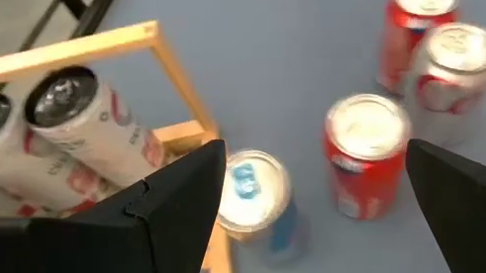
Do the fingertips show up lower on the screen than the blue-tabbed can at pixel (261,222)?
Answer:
no
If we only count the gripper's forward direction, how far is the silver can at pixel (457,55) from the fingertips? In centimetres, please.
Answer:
16.7
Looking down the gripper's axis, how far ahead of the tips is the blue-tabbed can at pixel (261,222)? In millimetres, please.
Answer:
67
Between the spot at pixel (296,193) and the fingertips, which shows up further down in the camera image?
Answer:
the spot at pixel (296,193)
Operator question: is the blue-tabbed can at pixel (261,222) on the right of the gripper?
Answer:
no
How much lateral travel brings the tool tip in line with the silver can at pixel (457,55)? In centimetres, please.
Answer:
13.3 right
